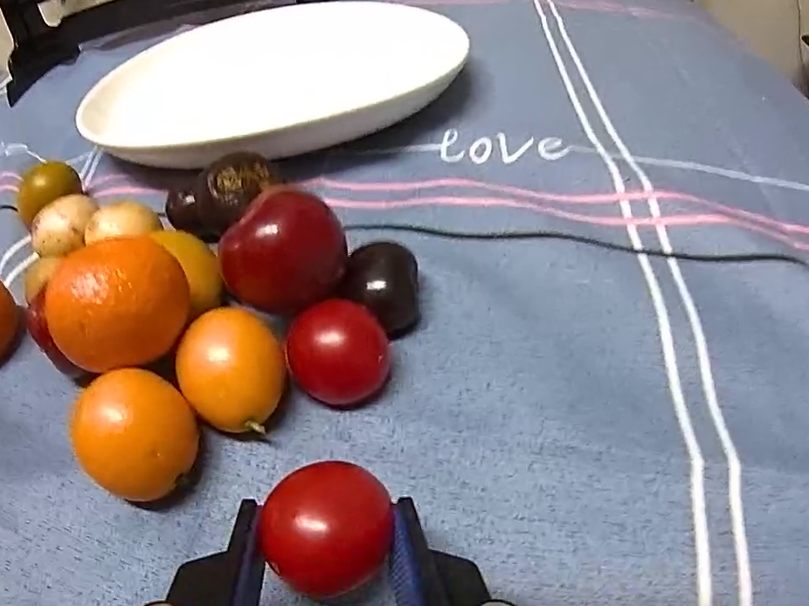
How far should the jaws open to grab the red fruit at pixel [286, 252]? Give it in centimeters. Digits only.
3.7
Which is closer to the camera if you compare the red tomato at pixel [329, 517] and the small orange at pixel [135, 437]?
red tomato
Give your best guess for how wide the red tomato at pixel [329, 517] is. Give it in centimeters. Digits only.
2.9
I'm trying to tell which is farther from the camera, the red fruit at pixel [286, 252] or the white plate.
white plate
